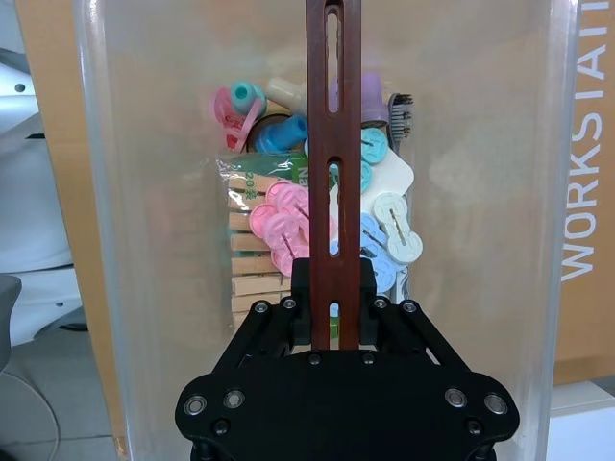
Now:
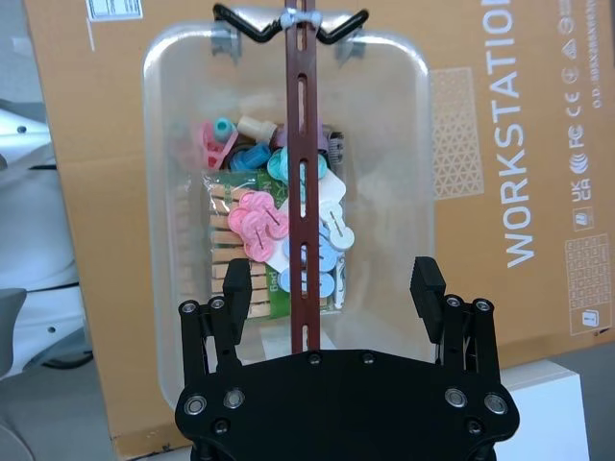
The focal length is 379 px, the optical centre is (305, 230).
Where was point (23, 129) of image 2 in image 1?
[22, 87]
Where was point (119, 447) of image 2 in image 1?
[121, 448]
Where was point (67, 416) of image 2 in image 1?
[82, 376]
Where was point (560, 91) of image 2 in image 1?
out of view
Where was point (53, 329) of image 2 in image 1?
[61, 304]
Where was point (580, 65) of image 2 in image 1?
out of view
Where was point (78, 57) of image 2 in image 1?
[66, 12]
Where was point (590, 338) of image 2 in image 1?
out of view
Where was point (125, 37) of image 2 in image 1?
out of view
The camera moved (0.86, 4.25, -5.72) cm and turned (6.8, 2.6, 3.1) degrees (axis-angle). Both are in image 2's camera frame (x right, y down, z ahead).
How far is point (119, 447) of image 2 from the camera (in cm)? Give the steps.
Match in image 1: (121, 448)
Lens distortion: small
Without the rotation = (121, 448) rotated by (-6.8, -2.6, -3.1) degrees = (97, 531)
Disparity in y = 531 − 447 = 84 px
Pixels from centre = 531 − 230 = 301 px
Depth = (focal length × move down − pixels from centre × move ahead) ÷ disparity = (379 × 4.25 − 301 × (-5.72)) ÷ 84 = (1610.75 − (-1721.72)) ÷ 84 = 3332.47 ÷ 84 = 39.7 cm
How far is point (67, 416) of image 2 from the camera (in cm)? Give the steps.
Match in image 1: (82, 376)
Lens distortion: small
Without the rotation = (82, 376) rotated by (-6.8, -2.6, -3.1) degrees = (54, 449)
Disparity in y = 449 − 416 = 33 px
Pixels from centre = 449 − 230 = 219 px
Depth = (focal length × move down − pixels from centre × move ahead) ÷ disparity = (379 × 4.25 − 219 × (-5.72)) ÷ 33 = (1610.75 − (-1252.68)) ÷ 33 = 2863.43 ÷ 33 = 86.8 cm
